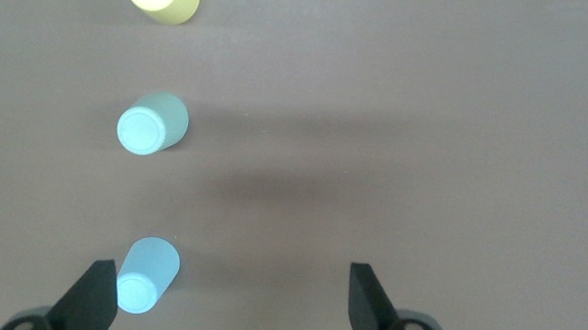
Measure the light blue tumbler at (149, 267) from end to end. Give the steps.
True size: about 10.2 cm
Opposite edges: (128, 312), (163, 240)
Size in pixels = sqrt((163 - 128)^2 + (312 - 240)^2) = 80 px
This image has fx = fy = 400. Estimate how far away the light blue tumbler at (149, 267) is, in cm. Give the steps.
Distance = focal length * true size / size in pixels = 400 * 10.2 / 80 = 51.0 cm
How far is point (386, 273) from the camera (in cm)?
56.8
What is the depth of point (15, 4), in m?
0.505
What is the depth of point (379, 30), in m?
0.504
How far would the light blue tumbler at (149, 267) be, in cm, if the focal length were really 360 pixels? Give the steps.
Distance = focal length * true size / size in pixels = 360 * 10.2 / 80 = 45.9 cm
